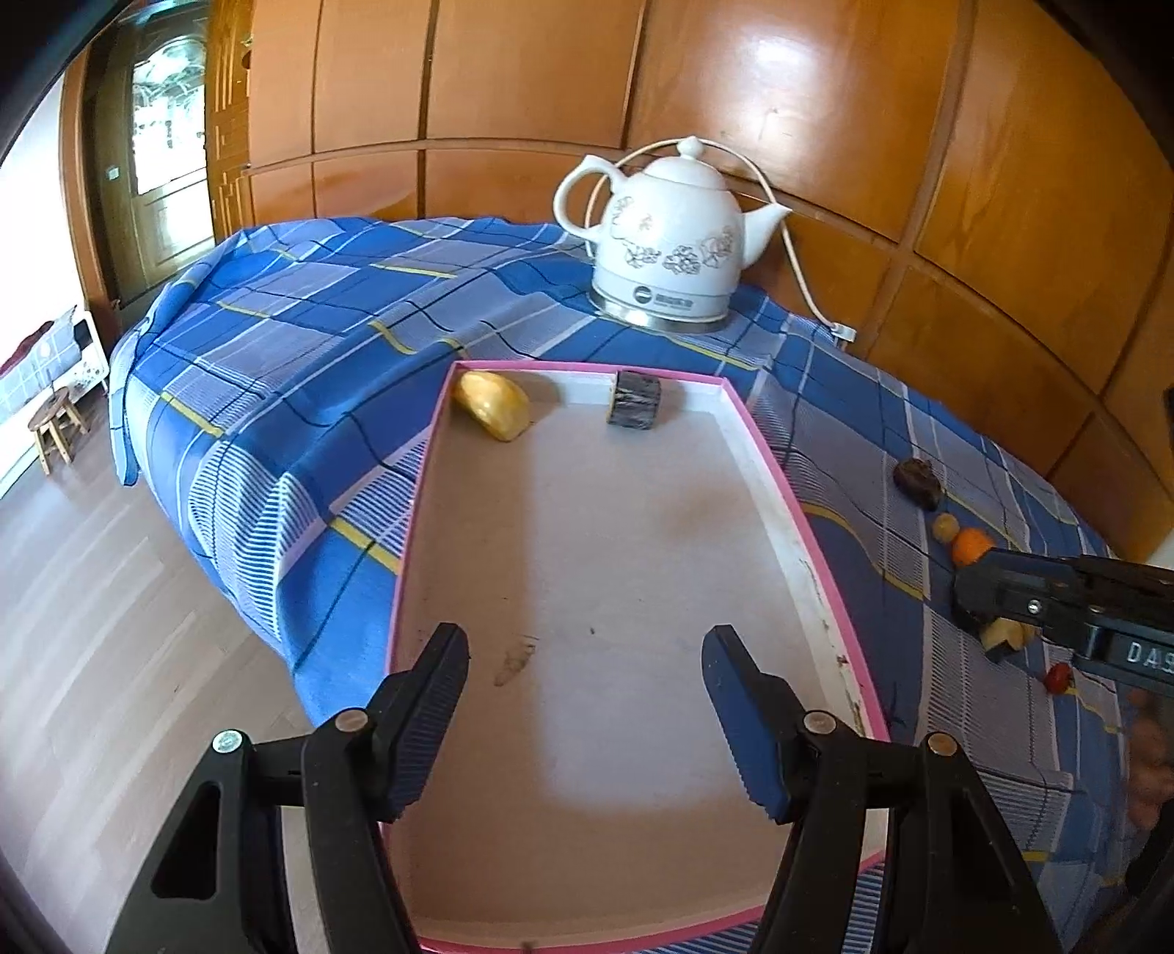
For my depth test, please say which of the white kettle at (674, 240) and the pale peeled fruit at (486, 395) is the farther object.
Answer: The white kettle
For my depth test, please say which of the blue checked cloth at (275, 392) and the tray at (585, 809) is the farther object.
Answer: The blue checked cloth
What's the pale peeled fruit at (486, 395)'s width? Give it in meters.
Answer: 0.031 m
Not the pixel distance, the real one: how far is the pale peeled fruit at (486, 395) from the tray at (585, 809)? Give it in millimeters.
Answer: 219 mm
